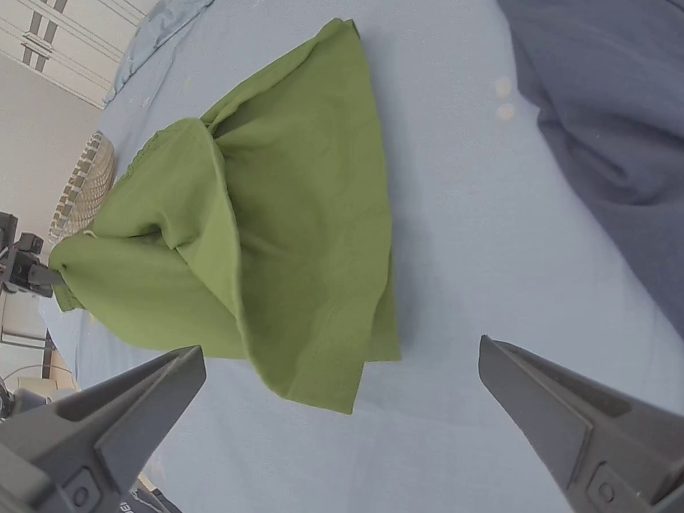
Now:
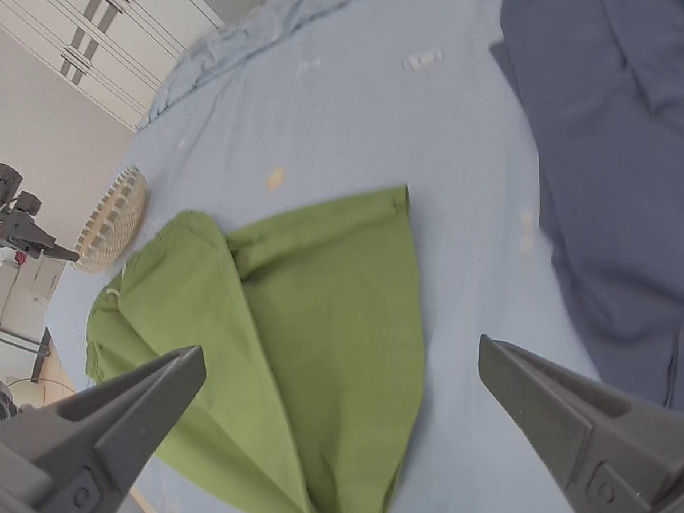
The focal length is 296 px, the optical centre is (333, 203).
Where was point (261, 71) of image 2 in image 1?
[219, 14]
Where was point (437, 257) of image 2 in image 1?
[406, 142]
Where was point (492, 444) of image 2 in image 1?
hidden
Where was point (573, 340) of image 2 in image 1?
[578, 210]
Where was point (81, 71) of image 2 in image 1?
[43, 56]
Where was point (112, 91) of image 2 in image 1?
[76, 72]
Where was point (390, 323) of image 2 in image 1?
[359, 217]
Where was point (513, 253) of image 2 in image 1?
[493, 123]
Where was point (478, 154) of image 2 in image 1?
[444, 35]
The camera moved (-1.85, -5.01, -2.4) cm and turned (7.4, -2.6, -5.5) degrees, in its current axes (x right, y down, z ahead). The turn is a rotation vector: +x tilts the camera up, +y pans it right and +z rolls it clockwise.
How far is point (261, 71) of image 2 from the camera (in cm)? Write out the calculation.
In image 1: (219, 14)
Lens distortion: too large to triangulate
Estimated depth ≈ 62.4 cm
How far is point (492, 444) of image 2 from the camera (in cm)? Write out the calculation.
In image 1: hidden, so can't triangulate
Estimated depth ≈ 12.9 cm
